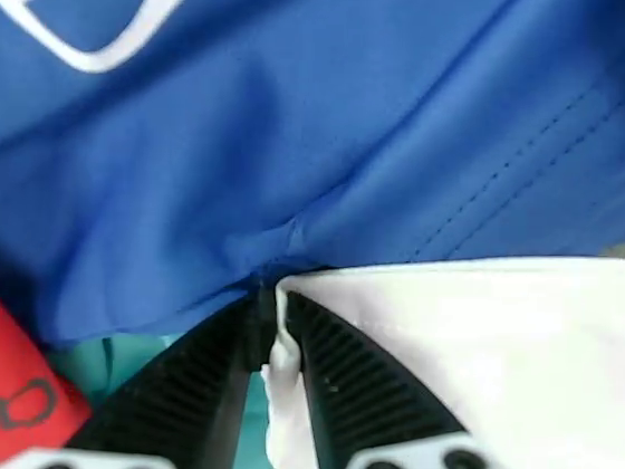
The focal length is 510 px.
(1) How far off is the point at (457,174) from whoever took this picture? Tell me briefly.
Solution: Seen from the camera, the point at (457,174) lies at a depth of 106 millimetres.
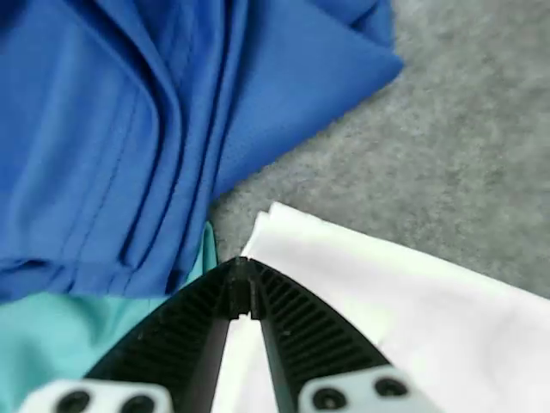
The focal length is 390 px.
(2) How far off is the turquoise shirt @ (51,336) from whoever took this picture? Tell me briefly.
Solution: Seen from the camera, the turquoise shirt @ (51,336) lies at a depth of 139 millimetres.
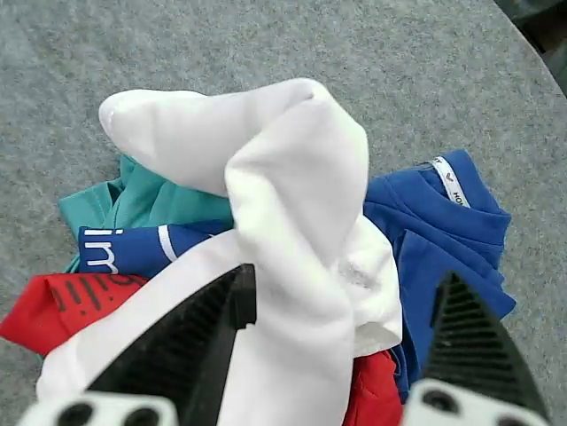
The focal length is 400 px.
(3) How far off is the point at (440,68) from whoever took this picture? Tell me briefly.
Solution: Seen from the camera, the point at (440,68) lies at a depth of 290 millimetres.
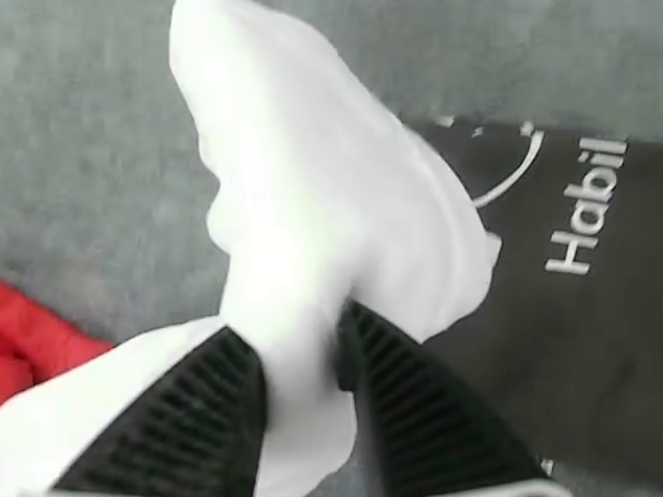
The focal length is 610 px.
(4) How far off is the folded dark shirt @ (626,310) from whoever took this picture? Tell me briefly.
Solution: Seen from the camera, the folded dark shirt @ (626,310) lies at a depth of 263 millimetres.
